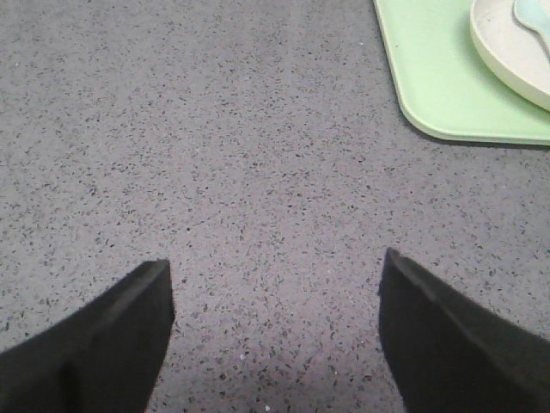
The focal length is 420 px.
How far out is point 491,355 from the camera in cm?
7.0

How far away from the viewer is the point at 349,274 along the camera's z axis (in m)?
0.24

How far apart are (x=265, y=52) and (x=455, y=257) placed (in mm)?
221

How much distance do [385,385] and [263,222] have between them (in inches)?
4.32

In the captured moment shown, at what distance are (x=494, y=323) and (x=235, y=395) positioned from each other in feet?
0.51

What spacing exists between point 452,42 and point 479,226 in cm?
19.7

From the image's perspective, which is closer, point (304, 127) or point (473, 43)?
point (304, 127)

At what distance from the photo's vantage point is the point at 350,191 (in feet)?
0.92

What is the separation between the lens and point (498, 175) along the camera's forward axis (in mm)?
299

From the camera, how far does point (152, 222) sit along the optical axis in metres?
0.25

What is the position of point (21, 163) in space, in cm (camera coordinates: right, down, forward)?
(-16.2, -1.5, 27.0)

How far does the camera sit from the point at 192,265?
0.24 metres

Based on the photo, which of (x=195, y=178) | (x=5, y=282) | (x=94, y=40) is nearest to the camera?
(x=5, y=282)

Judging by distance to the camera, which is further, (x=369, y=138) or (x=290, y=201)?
(x=369, y=138)

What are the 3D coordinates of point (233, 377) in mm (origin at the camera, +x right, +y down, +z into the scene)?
(-21, 92, 206)

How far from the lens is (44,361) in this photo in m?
0.07

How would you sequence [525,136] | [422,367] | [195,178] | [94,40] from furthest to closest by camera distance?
1. [94,40]
2. [525,136]
3. [195,178]
4. [422,367]

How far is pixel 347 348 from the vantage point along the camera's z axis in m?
0.22

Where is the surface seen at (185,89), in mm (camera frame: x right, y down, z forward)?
(-69, -75, 323)

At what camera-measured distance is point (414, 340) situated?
0.10 metres

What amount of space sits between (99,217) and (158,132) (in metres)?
0.07

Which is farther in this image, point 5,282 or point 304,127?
point 304,127

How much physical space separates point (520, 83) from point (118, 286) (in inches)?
13.11
